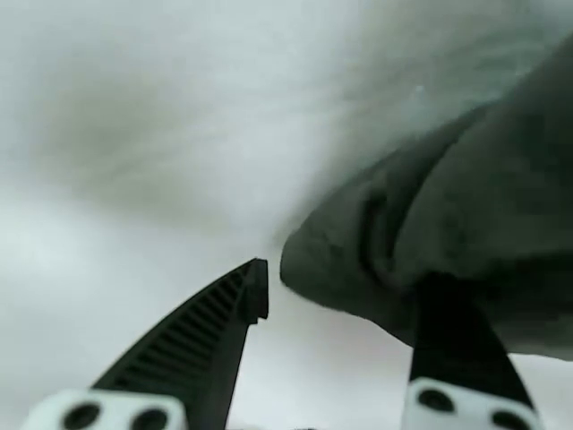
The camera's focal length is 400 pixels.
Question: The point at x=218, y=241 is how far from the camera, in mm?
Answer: 148 mm

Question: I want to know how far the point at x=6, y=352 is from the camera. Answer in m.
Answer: 0.199 m

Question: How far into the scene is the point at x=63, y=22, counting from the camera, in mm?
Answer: 103 mm

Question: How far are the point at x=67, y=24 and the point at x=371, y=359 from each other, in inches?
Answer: 6.9 in

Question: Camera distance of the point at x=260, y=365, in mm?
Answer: 196 mm

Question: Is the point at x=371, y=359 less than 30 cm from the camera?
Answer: yes

